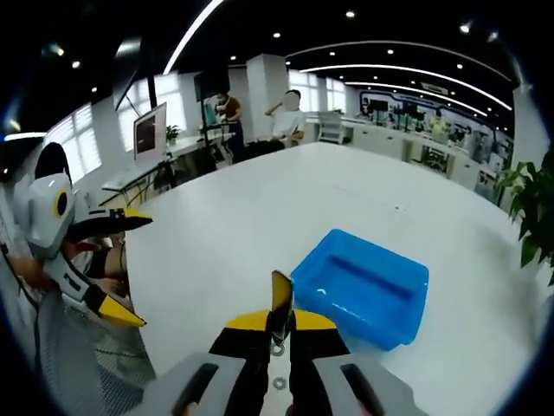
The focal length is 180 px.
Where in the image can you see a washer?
[277, 349]

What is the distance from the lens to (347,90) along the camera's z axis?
184.20 inches

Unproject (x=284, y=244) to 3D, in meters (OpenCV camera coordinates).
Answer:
(0.010, 0.044, 0.334)

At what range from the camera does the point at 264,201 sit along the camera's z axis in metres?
0.473

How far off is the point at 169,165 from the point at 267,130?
3309mm

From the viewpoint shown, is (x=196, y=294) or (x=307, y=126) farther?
(x=307, y=126)

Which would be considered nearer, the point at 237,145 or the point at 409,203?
the point at 409,203

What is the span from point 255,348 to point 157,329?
239 millimetres

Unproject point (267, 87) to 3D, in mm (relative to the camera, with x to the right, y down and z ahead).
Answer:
(-229, -2728, 3009)

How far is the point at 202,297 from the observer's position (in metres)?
0.244

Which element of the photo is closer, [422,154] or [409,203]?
[409,203]

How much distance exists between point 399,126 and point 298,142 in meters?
3.648

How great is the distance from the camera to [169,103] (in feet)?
9.401

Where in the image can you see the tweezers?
(280, 299)

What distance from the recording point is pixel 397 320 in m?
0.183

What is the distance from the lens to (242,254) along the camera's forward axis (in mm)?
320

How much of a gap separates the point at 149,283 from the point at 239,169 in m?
0.566

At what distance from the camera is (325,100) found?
4852mm

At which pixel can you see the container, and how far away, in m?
(363,286), 0.239 m

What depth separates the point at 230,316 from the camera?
220 millimetres
